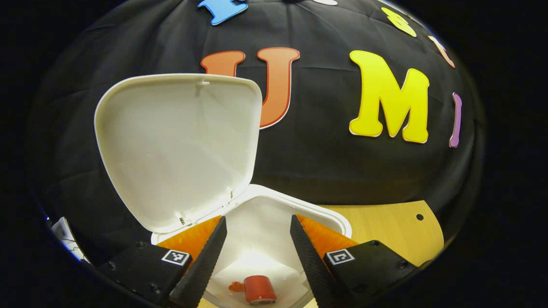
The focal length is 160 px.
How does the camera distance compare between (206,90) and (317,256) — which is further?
(206,90)

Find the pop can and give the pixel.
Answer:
[259, 289]

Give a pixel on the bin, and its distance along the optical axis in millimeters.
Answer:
[262, 219], 252 millimeters

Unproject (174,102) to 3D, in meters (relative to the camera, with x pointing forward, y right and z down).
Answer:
(0.100, -0.081, -0.049)

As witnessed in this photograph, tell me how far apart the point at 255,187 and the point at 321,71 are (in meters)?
0.36

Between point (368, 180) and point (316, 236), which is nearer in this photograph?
point (316, 236)

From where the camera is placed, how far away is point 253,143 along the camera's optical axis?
0.22 meters

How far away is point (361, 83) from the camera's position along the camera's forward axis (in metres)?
0.33

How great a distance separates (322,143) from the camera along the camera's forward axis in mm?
410

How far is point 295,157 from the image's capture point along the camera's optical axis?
437 mm

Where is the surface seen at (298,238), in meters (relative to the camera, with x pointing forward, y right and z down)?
(0.111, 0.022, 0.081)

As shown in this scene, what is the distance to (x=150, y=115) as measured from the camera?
87 millimetres

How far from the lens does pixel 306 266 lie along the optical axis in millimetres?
79

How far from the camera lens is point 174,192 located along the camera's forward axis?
0.431 ft

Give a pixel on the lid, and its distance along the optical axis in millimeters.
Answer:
(178,146), 122 millimeters

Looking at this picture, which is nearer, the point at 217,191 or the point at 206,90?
the point at 206,90

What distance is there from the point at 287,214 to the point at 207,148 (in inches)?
6.25

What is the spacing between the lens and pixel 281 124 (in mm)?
408

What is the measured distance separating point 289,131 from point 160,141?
343 mm

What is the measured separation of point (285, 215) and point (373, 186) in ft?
1.31
